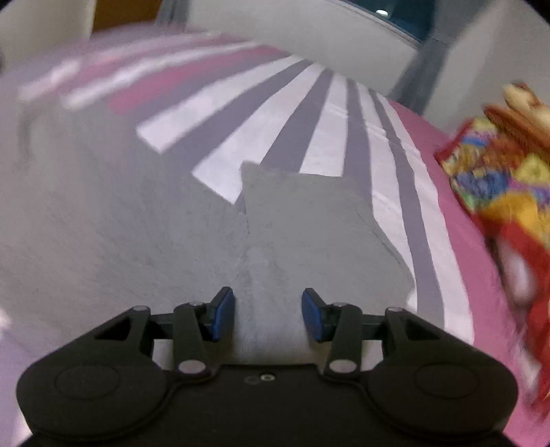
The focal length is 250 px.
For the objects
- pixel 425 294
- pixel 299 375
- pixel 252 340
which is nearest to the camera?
pixel 299 375

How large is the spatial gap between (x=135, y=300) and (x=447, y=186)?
676 millimetres

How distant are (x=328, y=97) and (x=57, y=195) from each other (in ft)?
2.094

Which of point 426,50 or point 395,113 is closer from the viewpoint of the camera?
point 395,113

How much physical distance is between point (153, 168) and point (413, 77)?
1758mm

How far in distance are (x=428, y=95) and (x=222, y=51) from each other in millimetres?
1498

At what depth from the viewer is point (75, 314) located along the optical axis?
0.120 meters

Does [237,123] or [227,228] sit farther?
[237,123]

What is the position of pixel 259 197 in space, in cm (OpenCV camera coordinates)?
(-0.7, -3.3, 24.4)

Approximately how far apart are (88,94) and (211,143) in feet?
0.749

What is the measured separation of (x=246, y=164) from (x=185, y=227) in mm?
116

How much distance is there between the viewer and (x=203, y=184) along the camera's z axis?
0.228 m

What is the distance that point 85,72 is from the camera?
1.079 feet

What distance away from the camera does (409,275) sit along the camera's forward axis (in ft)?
0.820

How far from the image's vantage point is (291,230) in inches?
9.03

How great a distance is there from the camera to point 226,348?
13.3cm

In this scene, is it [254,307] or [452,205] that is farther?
[452,205]

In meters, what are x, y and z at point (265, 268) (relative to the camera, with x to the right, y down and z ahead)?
(0.000, 0.029, 0.194)

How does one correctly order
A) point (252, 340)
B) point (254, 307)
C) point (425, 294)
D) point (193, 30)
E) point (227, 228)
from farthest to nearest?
point (193, 30)
point (425, 294)
point (227, 228)
point (254, 307)
point (252, 340)

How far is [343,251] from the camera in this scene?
234 millimetres

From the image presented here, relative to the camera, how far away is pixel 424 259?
0.928 feet

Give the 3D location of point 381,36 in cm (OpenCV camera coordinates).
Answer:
(76.7, -130.1, 118.3)

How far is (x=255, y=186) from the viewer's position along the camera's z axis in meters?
0.253
